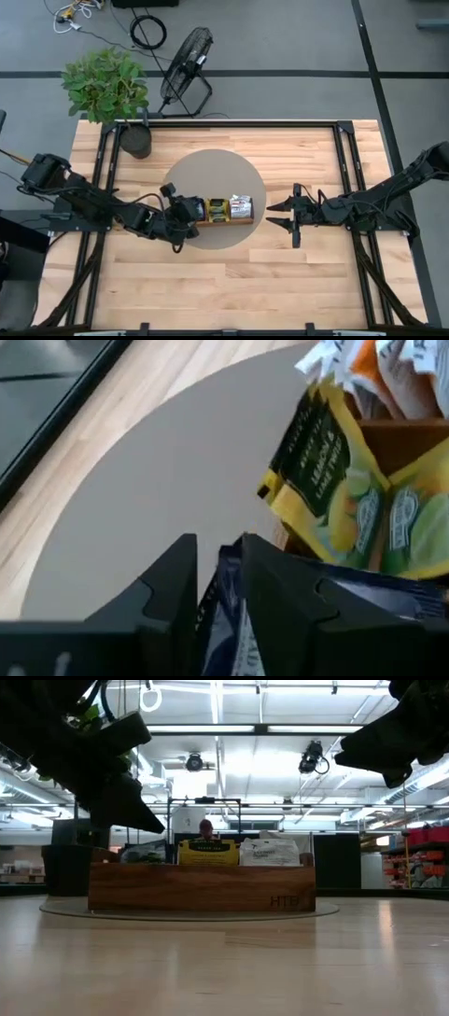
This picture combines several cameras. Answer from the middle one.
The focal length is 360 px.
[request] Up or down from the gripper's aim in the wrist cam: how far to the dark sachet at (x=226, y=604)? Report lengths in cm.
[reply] You need 2 centimeters down.
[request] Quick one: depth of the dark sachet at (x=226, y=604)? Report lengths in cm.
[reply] Looks like 11 centimeters.
